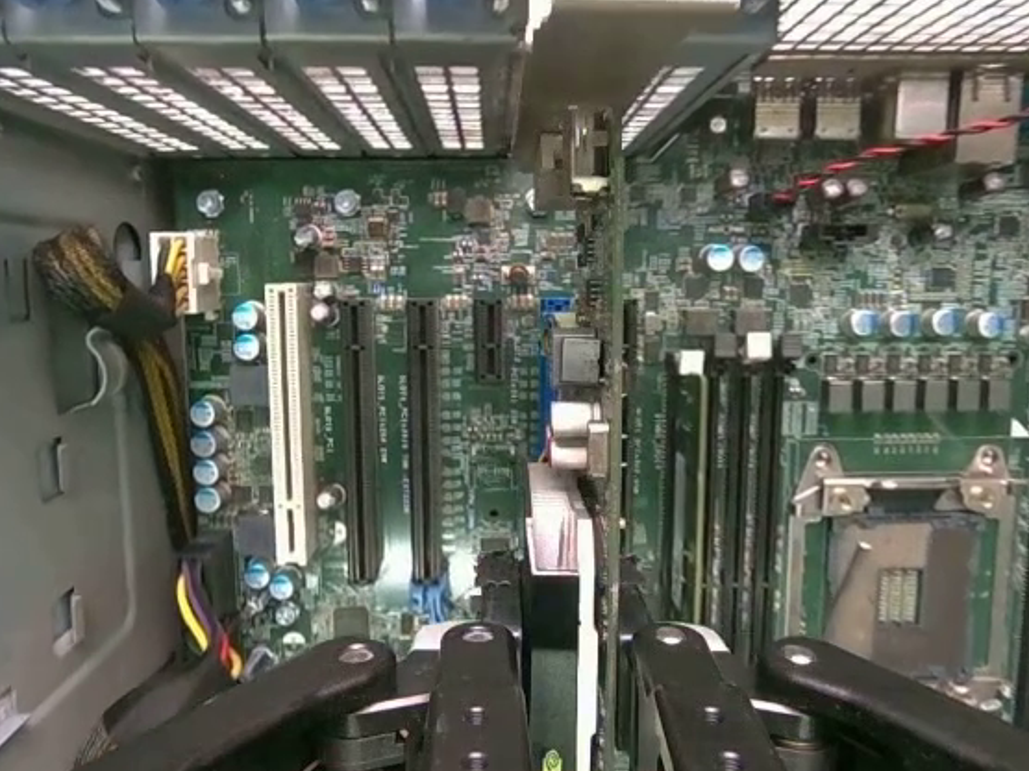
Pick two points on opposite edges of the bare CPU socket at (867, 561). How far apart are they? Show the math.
True size ≈ 7.6 cm
Opposite edges: (789, 558), (1011, 569)
Size in pixels = √((1011 − 789)² + (569 − 558)²) = 222 px
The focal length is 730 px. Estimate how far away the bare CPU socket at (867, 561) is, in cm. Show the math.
Distance = focal length × true size ÷ size in pixels = 730 × 7.6 ÷ 222 = 25.0 cm
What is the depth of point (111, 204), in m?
0.196
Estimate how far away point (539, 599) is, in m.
0.118
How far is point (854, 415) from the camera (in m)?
0.235
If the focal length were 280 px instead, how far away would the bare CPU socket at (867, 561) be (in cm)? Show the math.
Distance = focal length × true size ÷ size in pixels = 280 × 7.6 ÷ 222 = 9.6 cm
